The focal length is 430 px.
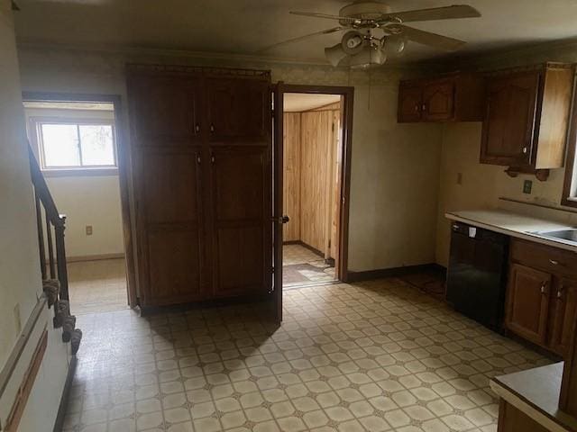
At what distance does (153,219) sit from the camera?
3748 mm

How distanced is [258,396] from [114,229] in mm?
3892

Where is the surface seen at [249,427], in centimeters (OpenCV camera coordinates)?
(-22, 120, 243)

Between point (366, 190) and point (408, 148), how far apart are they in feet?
2.24

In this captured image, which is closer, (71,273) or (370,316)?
(370,316)

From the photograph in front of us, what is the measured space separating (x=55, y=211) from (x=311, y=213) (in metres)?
3.75

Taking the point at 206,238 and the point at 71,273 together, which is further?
the point at 71,273

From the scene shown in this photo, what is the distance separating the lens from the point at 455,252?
12.7 feet

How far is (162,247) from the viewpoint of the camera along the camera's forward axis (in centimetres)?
381

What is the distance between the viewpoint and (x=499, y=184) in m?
4.14

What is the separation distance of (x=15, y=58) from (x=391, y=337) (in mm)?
3152

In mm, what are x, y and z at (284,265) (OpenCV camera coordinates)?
(-52, 638, 5453)

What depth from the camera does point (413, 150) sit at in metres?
4.80

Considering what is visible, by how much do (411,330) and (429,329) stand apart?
16 centimetres

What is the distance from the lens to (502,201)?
161 inches

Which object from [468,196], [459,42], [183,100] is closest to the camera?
[459,42]

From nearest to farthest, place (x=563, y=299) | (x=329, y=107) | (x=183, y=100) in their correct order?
(x=563, y=299) → (x=183, y=100) → (x=329, y=107)

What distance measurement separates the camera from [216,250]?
3967 mm

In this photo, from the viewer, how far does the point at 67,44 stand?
3473 mm

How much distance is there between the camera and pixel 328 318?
388cm

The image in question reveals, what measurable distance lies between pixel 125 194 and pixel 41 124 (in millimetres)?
2722

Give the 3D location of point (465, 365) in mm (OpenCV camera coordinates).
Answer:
(1277, 1082, 3086)
